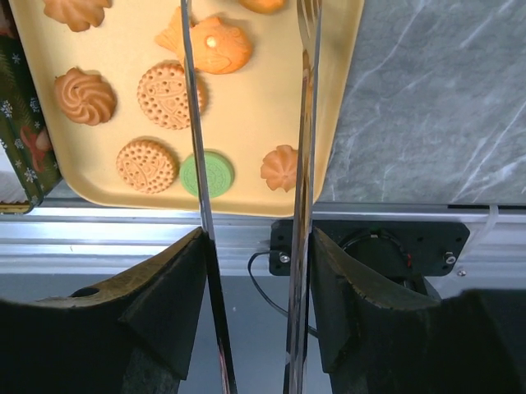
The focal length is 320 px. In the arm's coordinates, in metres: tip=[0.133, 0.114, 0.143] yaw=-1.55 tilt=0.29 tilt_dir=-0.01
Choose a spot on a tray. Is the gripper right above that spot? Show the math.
Tray: at (251, 116)
Going straight down, the gripper lands at: (262, 127)
Gap right in the picture ≈ -0.009 m
Gap up in the picture ≈ 0.009 m
Picture right, in the arm's axes = (cos(yaw), sin(yaw)) = (cos(-1.55), sin(-1.55)) = (0.021, -1.000)
Picture up, in the arm's axes = (-sin(yaw), cos(yaw)) = (1.000, 0.021)
Move = gap right × picture right + gap up × picture up = -0.009 × (0.021, -1.000) + 0.009 × (1.000, 0.021) = (0.009, 0.009) m
Goal = tip + move = (0.133, 0.114) + (0.009, 0.009) = (0.142, 0.123) m
Distance to move = √(0.009² + 0.009²) = 0.013 m
Lined up (within 0.02 m)? 0.013 < 0.02, so yes
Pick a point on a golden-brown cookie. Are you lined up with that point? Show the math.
Golden-brown cookie: at (146, 166)
Going straight down, the gripper lands at: (262, 127)
Gap right in the picture ≈ -0.097 m
Gap up in the picture ≈ -0.029 m
Picture right, in the arm's axes = (cos(yaw), sin(yaw)) = (cos(-1.55), sin(-1.55)) = (0.021, -1.000)
Picture up, in the arm's axes = (-sin(yaw), cos(yaw)) = (1.000, 0.021)
Move = gap right × picture right + gap up × picture up = -0.097 × (0.021, -1.000) + (-0.029) × (1.000, 0.021) = (-0.031, 0.096) m
Goal = tip + move = (0.133, 0.114) + (-0.031, 0.096) = (0.102, 0.210) m
Distance to move = √((-0.031)² + 0.096²) = 0.101 m
Lined up (within 0.02 m)? 0.101 ≥ 0.02, so no
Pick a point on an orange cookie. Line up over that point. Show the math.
Orange cookie: at (161, 92)
Going straight down, the gripper lands at: (262, 127)
Gap right in the picture ≈ -0.073 m
Gap up in the picture ≈ 0.032 m
Picture right, in the arm's axes = (cos(yaw), sin(yaw)) = (cos(-1.55), sin(-1.55)) = (0.021, -1.000)
Picture up, in the arm's axes = (-sin(yaw), cos(yaw)) = (1.000, 0.021)
Move = gap right × picture right + gap up × picture up = -0.073 × (0.021, -1.000) + 0.032 × (1.000, 0.021) = (0.030, 0.074) m
Goal = tip + move = (0.133, 0.114) + (0.030, 0.074) = (0.163, 0.188) m
Distance to move = √(0.030² + 0.074²) = 0.080 m
Lined up to begin with (within 0.02 m)? 0.080 ≥ 0.02, so no
